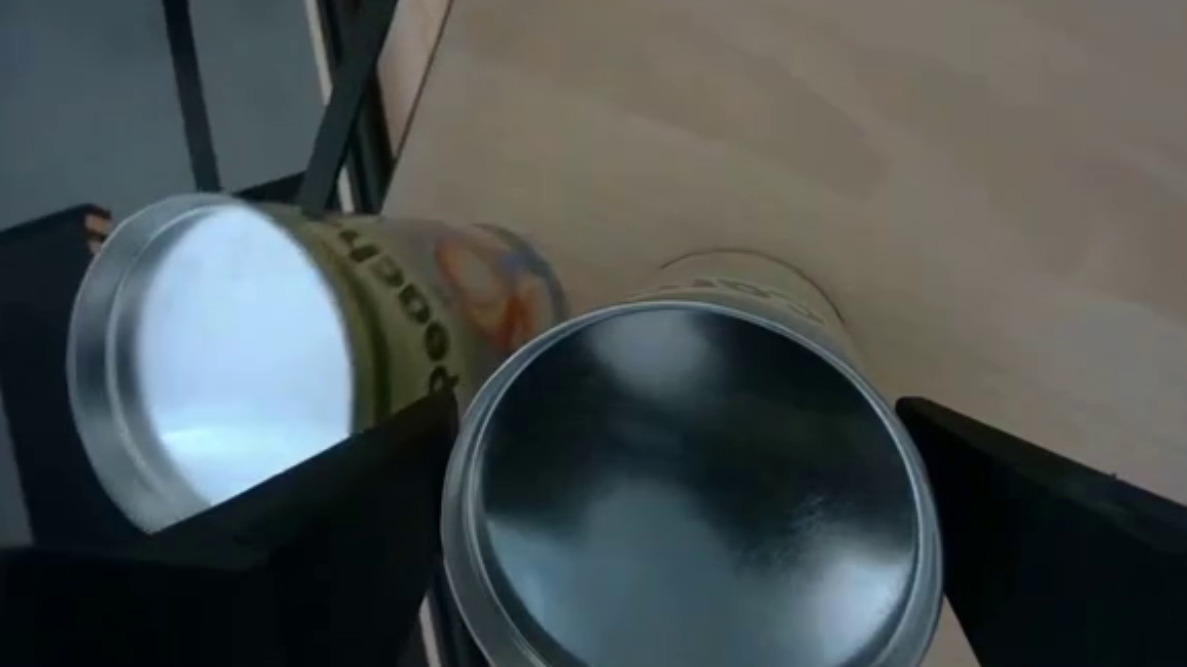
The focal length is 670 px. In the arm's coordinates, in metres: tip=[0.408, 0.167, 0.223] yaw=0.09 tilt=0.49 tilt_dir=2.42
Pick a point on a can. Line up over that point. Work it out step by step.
Can: at (686, 485)
Spot straight below the gripper: (692, 431)
Gap right in the picture ≈ 0.003 m
Gap up in the picture ≈ -0.004 m
Picture right, in the arm's axes = (cos(yaw), sin(yaw)) = (cos(0.09), sin(0.09)) = (0.996, 0.090)
Picture up, in the arm's axes = (-sin(yaw), cos(yaw)) = (-0.090, 0.996)
Move = gap right * picture right + gap up * picture up = 0.003 * (0.996, 0.090) + (-0.004) * (-0.090, 0.996) = (0.003, -0.004) m
New position = tip + move = (0.408, 0.167) + (0.003, -0.004) = (0.411, 0.163) m
Length of the move = sqrt(0.003^2 + (-0.004)^2) = 0.005 m
Already lined up (within 0.02 m)? 0.005 < 0.02, so yes
